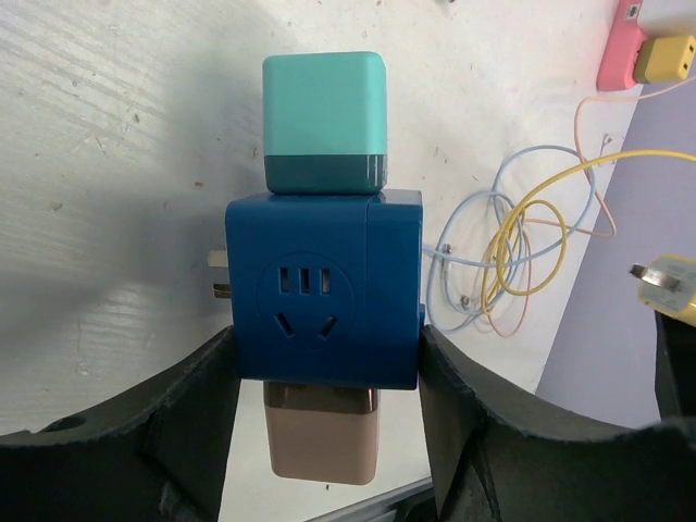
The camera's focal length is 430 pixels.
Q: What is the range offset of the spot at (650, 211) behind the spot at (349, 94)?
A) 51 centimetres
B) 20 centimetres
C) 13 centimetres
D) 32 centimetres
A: A)
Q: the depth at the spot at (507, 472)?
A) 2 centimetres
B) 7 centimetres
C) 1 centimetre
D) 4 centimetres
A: B)
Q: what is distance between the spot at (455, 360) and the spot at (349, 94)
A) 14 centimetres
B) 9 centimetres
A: B)
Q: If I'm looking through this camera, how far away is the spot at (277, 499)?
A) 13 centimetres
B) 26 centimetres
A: B)
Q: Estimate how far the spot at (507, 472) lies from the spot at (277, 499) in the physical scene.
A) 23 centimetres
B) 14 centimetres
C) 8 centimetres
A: A)
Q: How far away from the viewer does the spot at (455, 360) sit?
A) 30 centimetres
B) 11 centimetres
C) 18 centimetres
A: B)
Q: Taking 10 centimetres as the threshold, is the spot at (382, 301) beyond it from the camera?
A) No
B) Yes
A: B)
